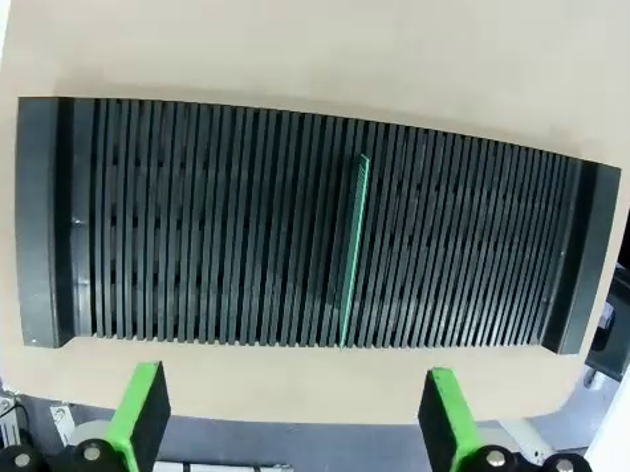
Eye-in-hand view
[request] Give me the depth of the black rack @ x=182, y=224. Use meters.
[reply] 0.325
[request] Does the spot at x=442, y=1 fall at a range of less than 0.17 m from the camera?
[reply] no
[request] From where this photo was taken, how far away is the spot at x=382, y=178 in meters?
[reply] 0.348
